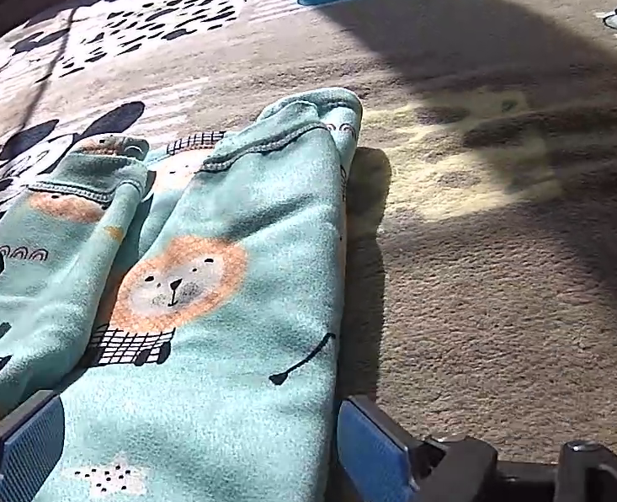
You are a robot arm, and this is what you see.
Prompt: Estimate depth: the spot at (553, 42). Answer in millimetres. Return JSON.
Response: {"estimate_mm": 382}

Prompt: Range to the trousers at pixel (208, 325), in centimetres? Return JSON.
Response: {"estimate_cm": 21.5}

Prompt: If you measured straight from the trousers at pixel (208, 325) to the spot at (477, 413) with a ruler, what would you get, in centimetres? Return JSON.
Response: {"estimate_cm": 9.6}

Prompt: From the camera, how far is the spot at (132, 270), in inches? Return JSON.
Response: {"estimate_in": 10.2}

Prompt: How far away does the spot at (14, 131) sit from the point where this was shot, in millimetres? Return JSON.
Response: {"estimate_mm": 551}

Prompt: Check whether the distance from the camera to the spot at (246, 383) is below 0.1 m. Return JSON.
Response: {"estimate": false}

